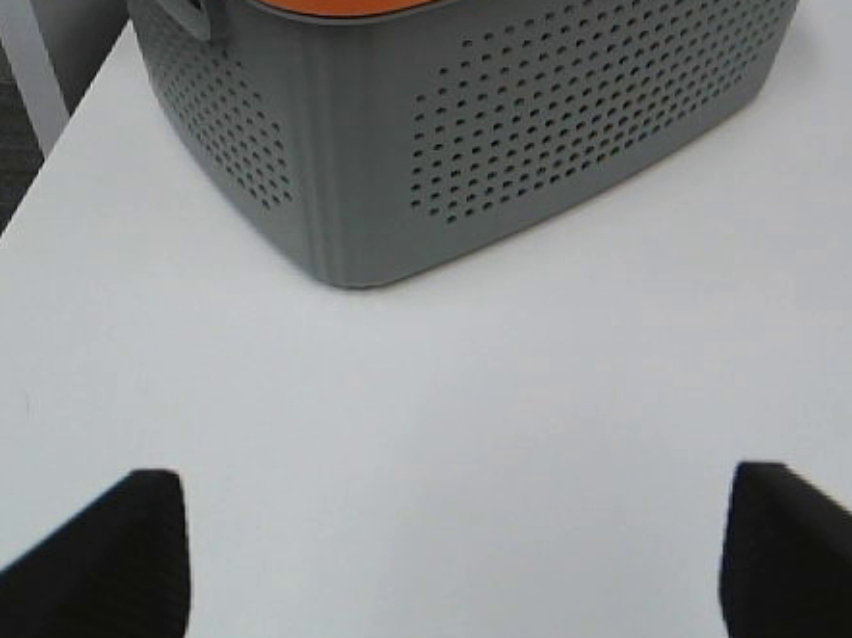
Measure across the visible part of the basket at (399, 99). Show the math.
Actual size ≈ 34.9 cm
Opposite edges: (151, 75), (764, 75)
Apparent size = 764 - 151 = 613 px
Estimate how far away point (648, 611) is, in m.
0.374
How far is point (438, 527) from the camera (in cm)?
39.5
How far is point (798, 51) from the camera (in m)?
0.638
